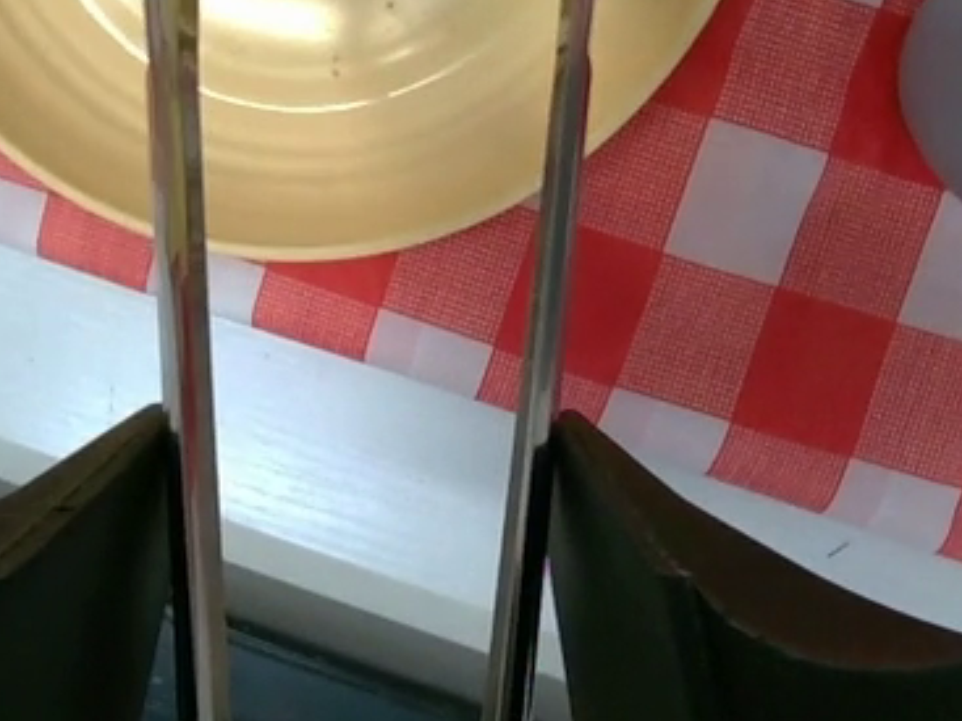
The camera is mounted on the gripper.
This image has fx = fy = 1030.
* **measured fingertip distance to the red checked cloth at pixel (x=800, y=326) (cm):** 13.1
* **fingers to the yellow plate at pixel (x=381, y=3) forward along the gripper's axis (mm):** 119
